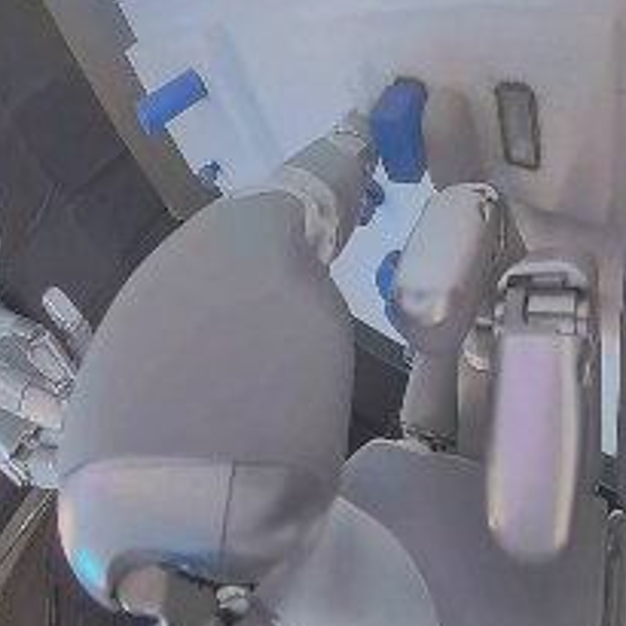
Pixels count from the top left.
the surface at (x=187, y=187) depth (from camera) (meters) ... 0.497
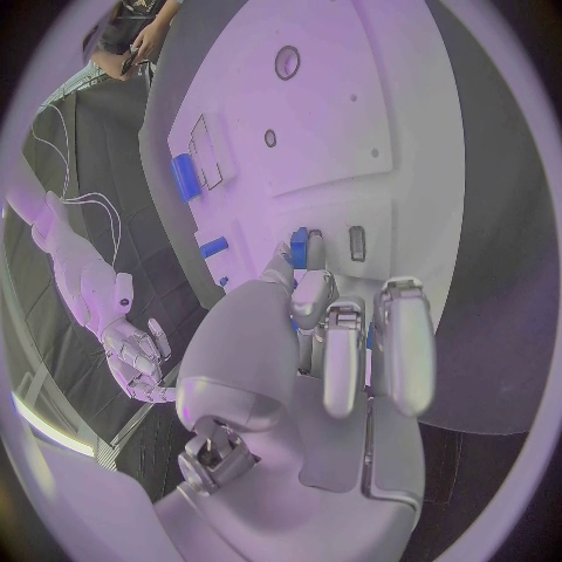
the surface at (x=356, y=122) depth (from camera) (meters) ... 0.072
